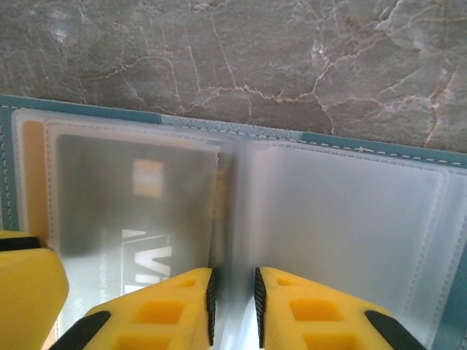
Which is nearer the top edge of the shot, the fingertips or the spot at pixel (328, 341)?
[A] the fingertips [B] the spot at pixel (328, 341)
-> [A] the fingertips
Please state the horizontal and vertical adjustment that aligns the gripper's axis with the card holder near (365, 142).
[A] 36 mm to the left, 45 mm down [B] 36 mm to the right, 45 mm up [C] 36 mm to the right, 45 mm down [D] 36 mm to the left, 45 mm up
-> [B] 36 mm to the right, 45 mm up
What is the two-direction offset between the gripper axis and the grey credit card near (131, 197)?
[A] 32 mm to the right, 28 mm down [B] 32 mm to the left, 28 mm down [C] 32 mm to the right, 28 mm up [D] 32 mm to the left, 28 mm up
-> [D] 32 mm to the left, 28 mm up
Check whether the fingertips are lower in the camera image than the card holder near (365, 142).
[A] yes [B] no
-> [A] yes
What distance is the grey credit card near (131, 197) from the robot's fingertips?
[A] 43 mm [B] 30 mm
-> [A] 43 mm
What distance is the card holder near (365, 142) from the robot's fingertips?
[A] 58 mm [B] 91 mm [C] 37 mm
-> [A] 58 mm
